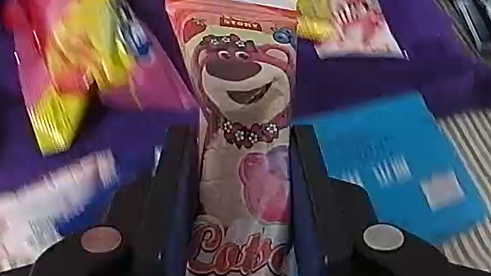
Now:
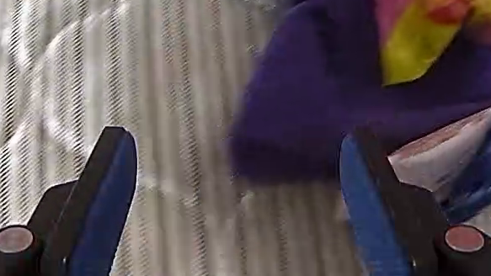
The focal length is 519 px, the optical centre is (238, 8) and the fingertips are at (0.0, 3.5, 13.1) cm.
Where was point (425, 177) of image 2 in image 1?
[13, 220]
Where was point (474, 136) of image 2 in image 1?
[74, 185]
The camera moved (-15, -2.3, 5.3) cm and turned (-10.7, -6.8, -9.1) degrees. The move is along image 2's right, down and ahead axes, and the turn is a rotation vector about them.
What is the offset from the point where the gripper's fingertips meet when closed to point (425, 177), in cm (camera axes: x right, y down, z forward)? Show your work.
Match in image 1: (13, 220)
Lens distortion: too large to triangulate
Estimated depth ≈ 17.7 cm
Right of the camera ≈ 7.0 cm
Down from the camera ≈ 6.3 cm
From the fingertips = (right, down, depth) − fingertips = (7.0, 6.3, 17.7) − (0.0, 3.5, 13.1) = (7.0, 2.8, 4.6) cm
Between the fingers? no
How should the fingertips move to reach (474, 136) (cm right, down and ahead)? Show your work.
Match in image 1: (74, 185)
Lens distortion: too large to triangulate
Estimated depth ≈ 18.4 cm
Right of the camera ≈ 9.2 cm
Down from the camera ≈ 5.0 cm
From the fingertips = (right, down, depth) − fingertips = (9.2, 5.0, 18.4) − (0.0, 3.5, 13.1) = (9.2, 1.5, 5.3) cm
Between the fingers? no
